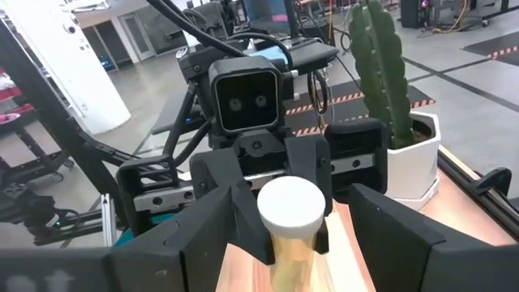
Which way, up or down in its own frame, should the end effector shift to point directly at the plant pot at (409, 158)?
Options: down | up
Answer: down
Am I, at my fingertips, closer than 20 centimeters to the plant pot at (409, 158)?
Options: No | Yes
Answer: No
